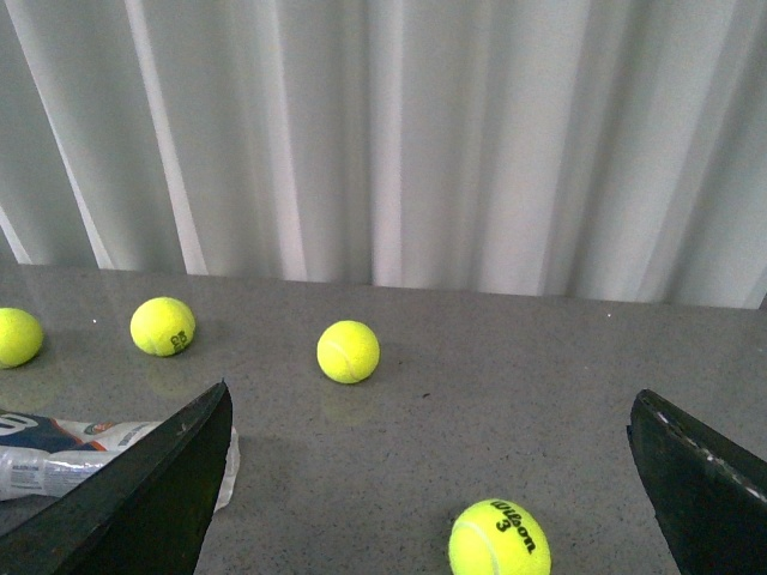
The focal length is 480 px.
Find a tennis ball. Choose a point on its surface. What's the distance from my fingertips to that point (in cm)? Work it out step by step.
Where the fingertips would meet: pixel (421, 400), depth ~ 10.0 cm
Tennis ball: pixel (496, 539), depth ~ 30.6 cm
Ahead = object depth - fingertip depth = 30.6 - 10.0 = 20.6 cm
Right of the fingertips ~ 6.5 cm
Down from the fingertips ~ 13.7 cm
Total distance = sqrt(ahead**2 + right**2 + down**2) = sqrt(20.6**2 + 6.5**2 + 13.7**2) = 25.6 cm
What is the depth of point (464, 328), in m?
0.63
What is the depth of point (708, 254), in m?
0.68
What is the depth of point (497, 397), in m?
0.51
